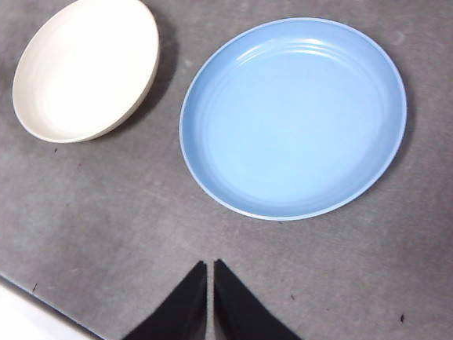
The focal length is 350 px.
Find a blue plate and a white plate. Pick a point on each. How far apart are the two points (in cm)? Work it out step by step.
Blue plate: at (294, 118), depth ≈ 33.8 cm
White plate: at (86, 68), depth ≈ 44.4 cm
Difference across the image ≈ 24.8 cm
Depth difference = 44.4 - 33.8 = 10.6 cm
Total distance = √(difference across the image² + depth difference²) = √(24.8² + 10.6²) = 27.0 cm
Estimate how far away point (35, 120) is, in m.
0.421
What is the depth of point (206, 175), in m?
0.339
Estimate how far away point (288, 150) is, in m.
0.331
